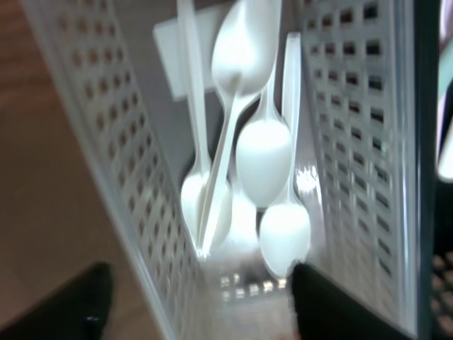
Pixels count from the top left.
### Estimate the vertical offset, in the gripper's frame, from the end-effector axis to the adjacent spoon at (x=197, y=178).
down by 27 millimeters

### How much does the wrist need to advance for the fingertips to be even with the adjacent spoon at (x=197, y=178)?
119 millimeters

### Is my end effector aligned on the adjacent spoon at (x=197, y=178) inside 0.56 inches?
nope

